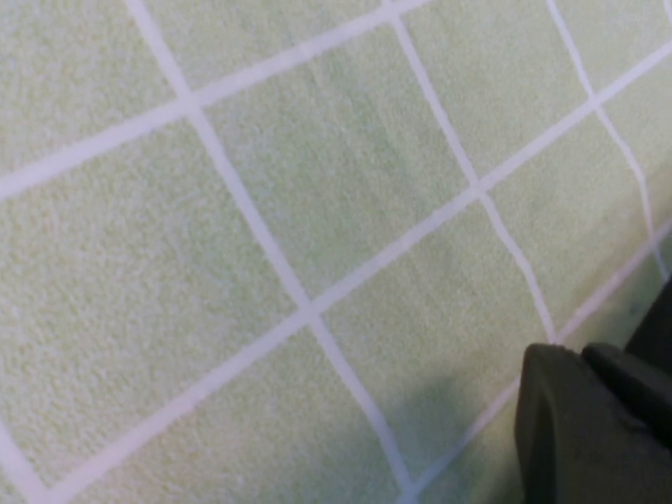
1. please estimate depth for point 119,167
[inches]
3.7 in
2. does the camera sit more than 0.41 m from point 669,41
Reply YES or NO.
NO
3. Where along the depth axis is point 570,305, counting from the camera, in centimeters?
14.3 cm
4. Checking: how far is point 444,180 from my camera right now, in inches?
5.0 in
